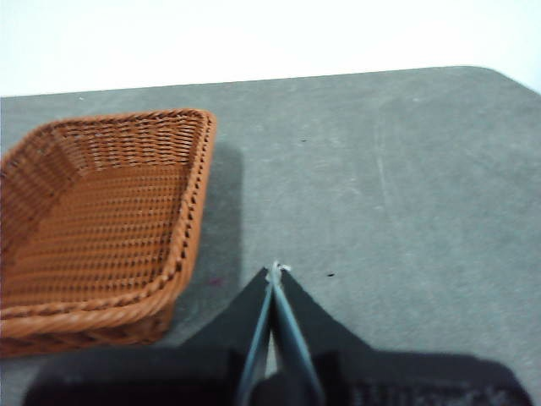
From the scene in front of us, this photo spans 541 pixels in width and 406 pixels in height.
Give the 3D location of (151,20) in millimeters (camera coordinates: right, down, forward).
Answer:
(-210, -303, 641)

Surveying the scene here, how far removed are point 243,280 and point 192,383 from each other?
242 millimetres

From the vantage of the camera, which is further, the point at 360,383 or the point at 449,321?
the point at 449,321

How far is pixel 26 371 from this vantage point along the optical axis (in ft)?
0.774

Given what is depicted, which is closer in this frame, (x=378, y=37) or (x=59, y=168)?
(x=59, y=168)

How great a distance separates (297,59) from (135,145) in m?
0.383

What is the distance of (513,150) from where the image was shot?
430mm

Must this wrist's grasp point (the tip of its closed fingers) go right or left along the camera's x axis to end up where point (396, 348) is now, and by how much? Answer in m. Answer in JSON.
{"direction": "right", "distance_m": 0.072}

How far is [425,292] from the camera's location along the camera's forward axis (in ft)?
0.890

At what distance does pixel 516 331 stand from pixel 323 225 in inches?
6.30

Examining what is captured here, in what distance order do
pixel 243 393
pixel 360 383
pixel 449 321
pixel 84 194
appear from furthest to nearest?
1. pixel 84 194
2. pixel 449 321
3. pixel 243 393
4. pixel 360 383

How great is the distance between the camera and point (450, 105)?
0.553 m

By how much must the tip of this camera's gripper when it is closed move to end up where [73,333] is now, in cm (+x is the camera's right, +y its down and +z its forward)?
(-11.2, 4.2, 8.6)

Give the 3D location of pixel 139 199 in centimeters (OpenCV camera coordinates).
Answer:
(-13.3, -0.3, 37.0)

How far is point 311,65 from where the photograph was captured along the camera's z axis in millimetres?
693

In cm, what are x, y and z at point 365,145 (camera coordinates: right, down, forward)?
(10.8, -6.9, 46.5)

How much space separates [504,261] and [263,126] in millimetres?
341

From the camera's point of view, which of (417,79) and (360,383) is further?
(417,79)

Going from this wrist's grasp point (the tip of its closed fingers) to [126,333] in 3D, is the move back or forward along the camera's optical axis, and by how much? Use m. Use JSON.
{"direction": "forward", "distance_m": 0.091}

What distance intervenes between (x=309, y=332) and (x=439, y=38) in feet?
2.372

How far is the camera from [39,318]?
185 millimetres

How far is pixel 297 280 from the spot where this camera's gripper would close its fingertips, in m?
0.168

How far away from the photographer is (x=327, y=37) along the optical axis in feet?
2.185

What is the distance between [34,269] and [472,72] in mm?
715

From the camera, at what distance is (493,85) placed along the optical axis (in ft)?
2.020

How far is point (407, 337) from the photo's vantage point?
242 mm

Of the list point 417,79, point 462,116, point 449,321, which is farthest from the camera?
point 417,79
